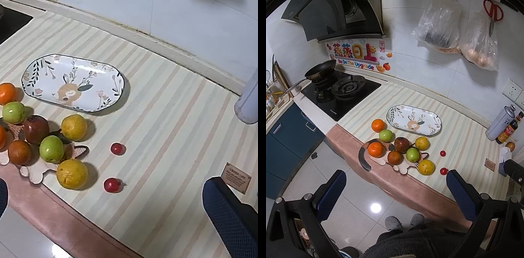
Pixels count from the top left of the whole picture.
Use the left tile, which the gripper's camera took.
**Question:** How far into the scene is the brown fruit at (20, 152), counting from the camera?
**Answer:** ~47.8 centimeters

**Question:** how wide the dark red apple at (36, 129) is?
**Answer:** ~6.6 centimeters

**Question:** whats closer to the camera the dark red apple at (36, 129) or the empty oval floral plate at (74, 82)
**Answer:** The dark red apple

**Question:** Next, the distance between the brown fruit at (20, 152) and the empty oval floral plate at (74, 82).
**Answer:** ~24.4 centimeters

